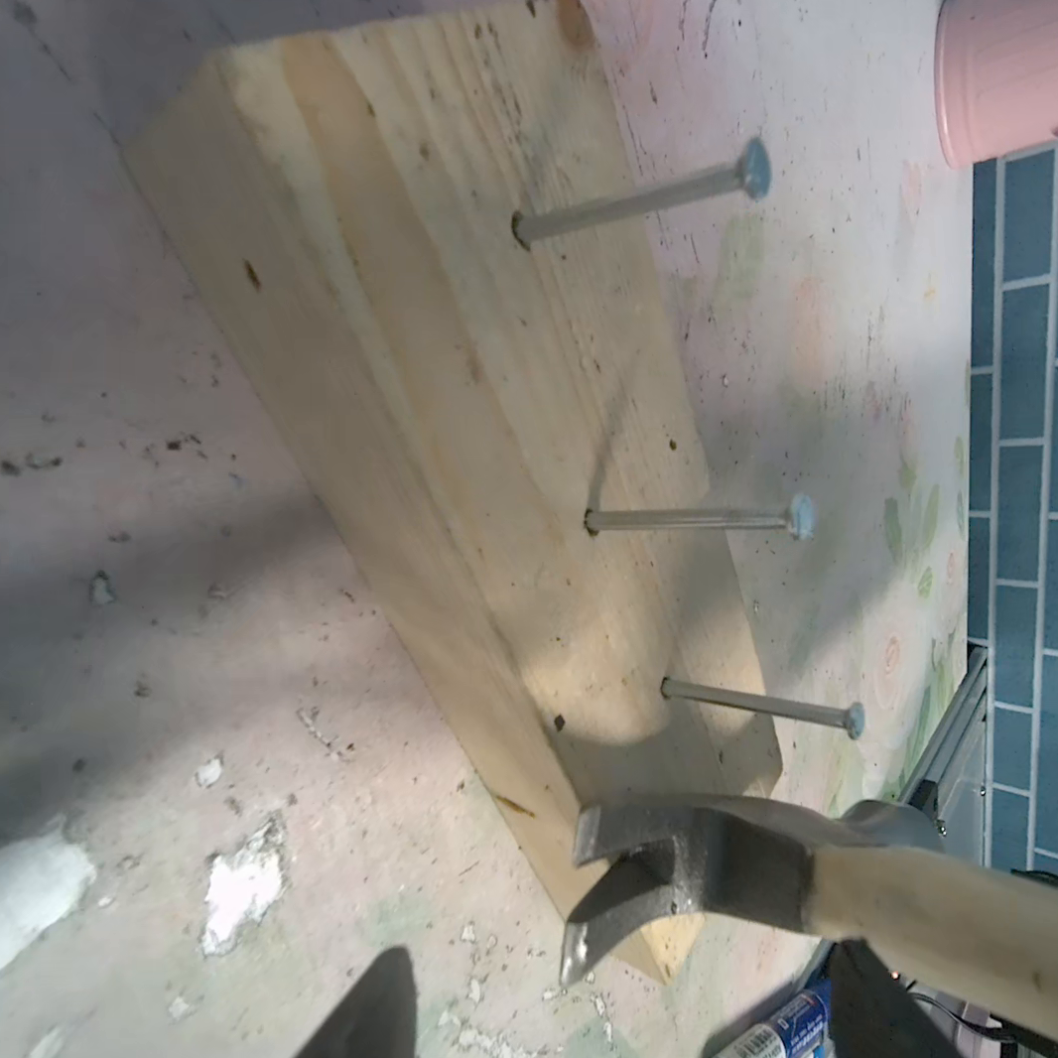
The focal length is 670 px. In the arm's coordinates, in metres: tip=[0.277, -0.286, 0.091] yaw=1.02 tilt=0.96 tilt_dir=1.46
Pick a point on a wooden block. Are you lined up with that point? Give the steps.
Wooden block: at (468, 378)
Going straight down, the gripper lands at: (335, 805)
Error right in the image ≈ 0.005 m
Error up in the image ≈ 0.079 m
Image right, in the arm's axes = (cos(yaw), sin(yaw)) = (cos(1.02), sin(1.02)) = (0.523, 0.852)
Image up, in the arm's axes = (-sin(yaw), cos(yaw)) = (-0.852, 0.523)
Move = error right × image right + error up × image up = 0.005 × (0.523, 0.852) + 0.079 × (-0.852, 0.523) = (-0.065, 0.046) m
New position = tip + move = (0.277, -0.286) + (-0.065, 0.046) = (0.212, -0.240) m
Length of the move = √((-0.065)² + 0.046²) = 0.080 m
Lined up (within 0.02 m)? 0.080 ≥ 0.02, so no
